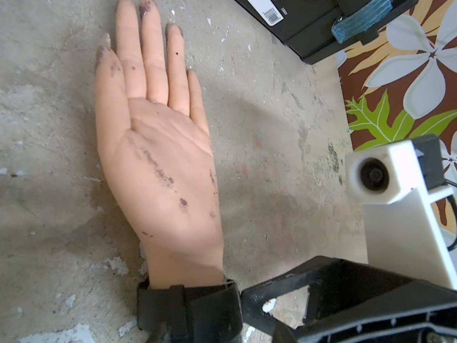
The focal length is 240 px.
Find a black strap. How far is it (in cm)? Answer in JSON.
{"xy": [201, 311], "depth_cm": 11.8}
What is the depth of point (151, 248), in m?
0.13
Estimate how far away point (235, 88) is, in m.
0.27
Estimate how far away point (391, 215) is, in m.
0.15
